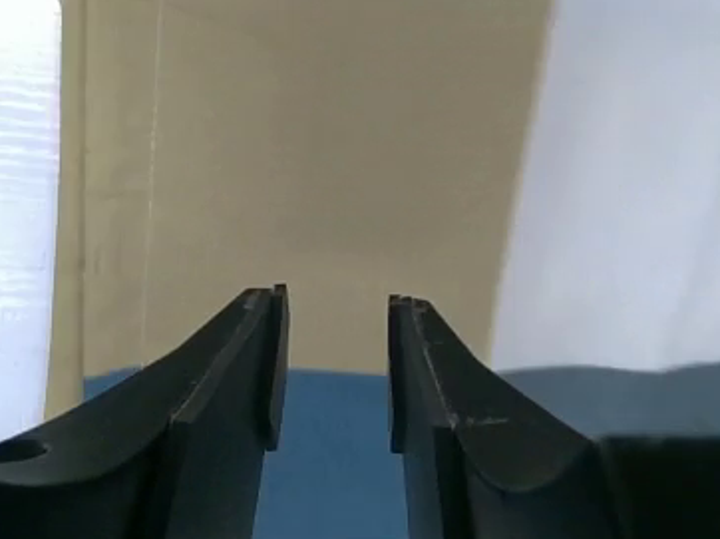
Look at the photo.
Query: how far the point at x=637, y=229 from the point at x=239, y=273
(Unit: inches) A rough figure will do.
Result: 6
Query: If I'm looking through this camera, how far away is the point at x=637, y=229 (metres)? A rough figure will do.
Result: 0.31
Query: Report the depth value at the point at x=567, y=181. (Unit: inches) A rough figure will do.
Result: 11
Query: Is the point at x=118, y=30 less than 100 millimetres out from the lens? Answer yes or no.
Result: no
